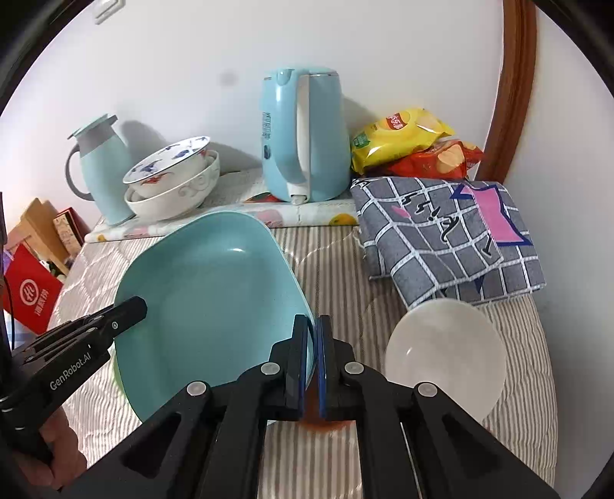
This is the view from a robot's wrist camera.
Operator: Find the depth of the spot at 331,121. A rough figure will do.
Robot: Looks like 11 inches.
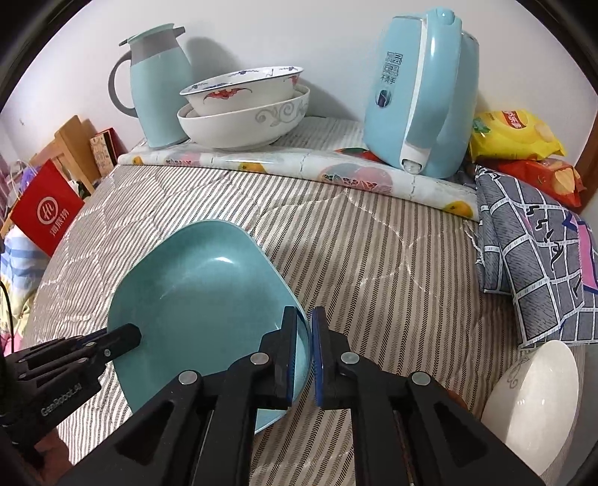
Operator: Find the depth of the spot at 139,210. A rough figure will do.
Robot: Looks like 10 inches.
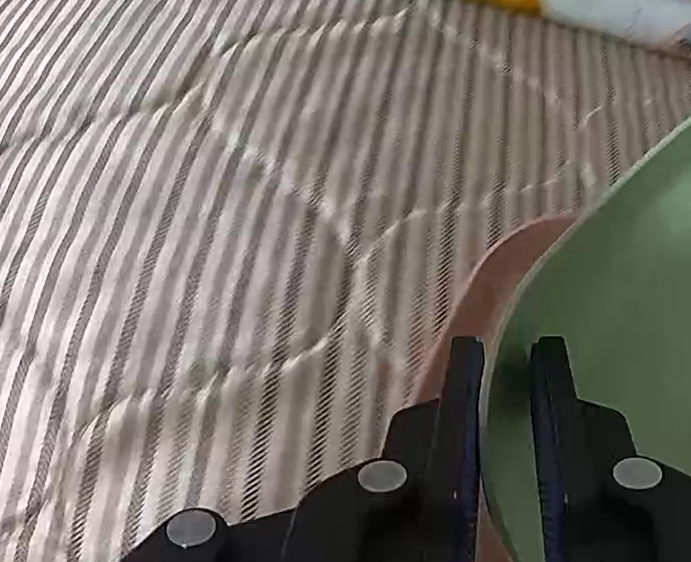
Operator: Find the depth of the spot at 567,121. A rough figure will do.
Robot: Looks like 9 inches.
